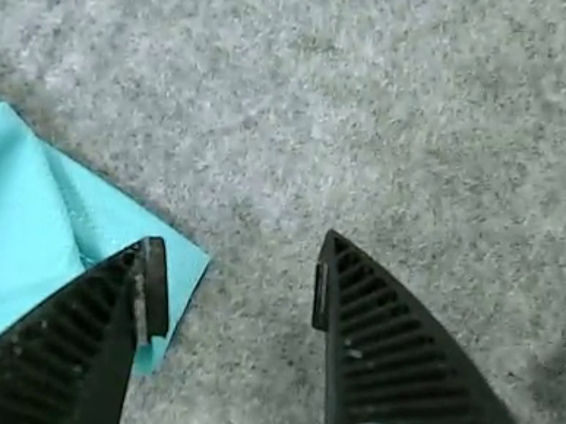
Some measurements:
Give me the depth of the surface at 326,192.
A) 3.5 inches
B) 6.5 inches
B
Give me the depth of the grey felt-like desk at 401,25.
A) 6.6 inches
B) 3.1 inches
A
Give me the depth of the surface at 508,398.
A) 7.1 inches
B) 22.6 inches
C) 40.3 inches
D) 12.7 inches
A
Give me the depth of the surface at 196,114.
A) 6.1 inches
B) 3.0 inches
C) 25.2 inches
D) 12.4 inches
A
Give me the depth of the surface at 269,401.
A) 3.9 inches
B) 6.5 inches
B
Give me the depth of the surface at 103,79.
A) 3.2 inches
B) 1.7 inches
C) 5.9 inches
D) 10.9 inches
C
